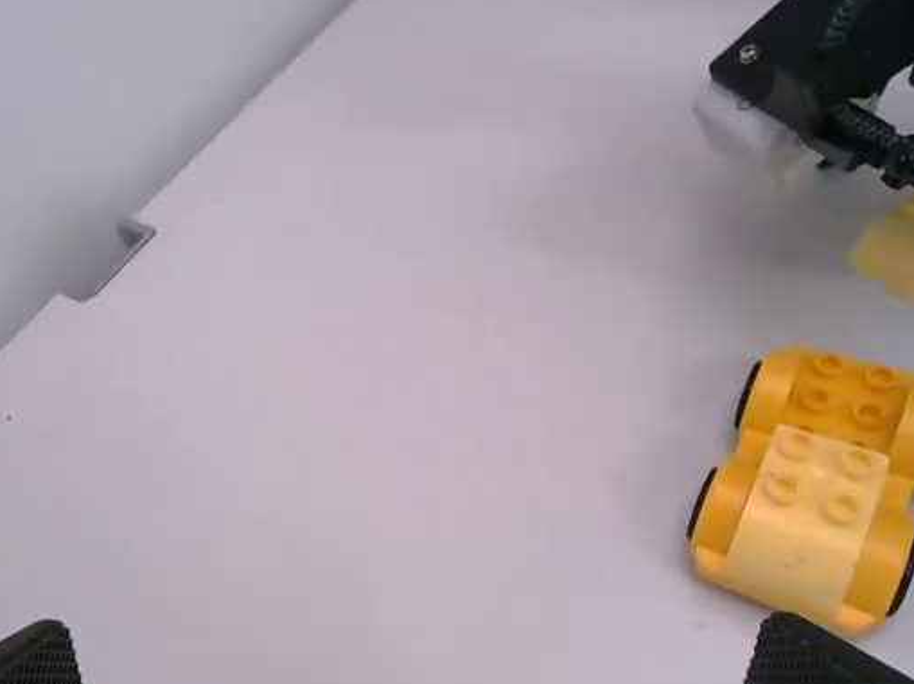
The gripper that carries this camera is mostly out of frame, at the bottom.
Q1. From the tips of the fingers, how far is it to the small yellow plastic block near [805, 521]? [millimeters]
A1. ~154 mm

